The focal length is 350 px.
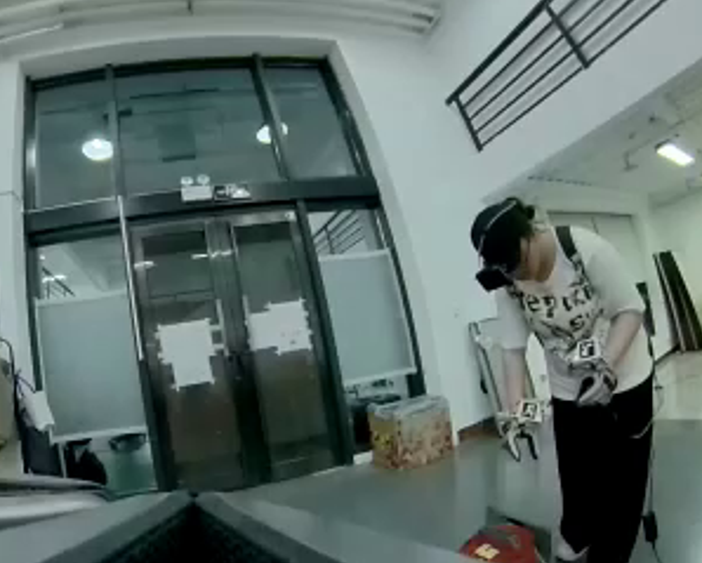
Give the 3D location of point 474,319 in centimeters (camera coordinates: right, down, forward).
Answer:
(127.8, 36.4, 389.0)

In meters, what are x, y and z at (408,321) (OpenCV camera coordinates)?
(0.597, 0.401, 3.867)

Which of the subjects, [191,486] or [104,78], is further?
[104,78]

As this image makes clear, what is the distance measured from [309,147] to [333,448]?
123.21 inches

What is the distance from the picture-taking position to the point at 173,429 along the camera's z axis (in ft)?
8.37

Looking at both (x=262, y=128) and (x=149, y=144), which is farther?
(x=262, y=128)

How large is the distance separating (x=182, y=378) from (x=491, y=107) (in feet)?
14.43

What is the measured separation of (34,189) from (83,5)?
2014mm

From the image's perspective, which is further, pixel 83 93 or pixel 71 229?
pixel 83 93

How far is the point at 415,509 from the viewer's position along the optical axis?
85.58 inches

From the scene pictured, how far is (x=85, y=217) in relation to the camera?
2.51 metres

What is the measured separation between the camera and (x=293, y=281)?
3380 mm

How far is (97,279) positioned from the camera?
254.0 centimetres

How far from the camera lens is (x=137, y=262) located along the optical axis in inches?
107.28

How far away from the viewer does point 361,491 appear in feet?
8.46

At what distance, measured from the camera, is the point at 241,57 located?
3.83 metres

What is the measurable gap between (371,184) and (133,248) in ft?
8.39

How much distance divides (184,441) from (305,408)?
1.12 m

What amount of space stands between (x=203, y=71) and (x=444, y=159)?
288.6 cm

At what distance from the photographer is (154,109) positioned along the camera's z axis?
3258mm

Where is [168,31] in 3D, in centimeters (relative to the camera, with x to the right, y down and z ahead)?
(-167.9, -278.2, 314.1)
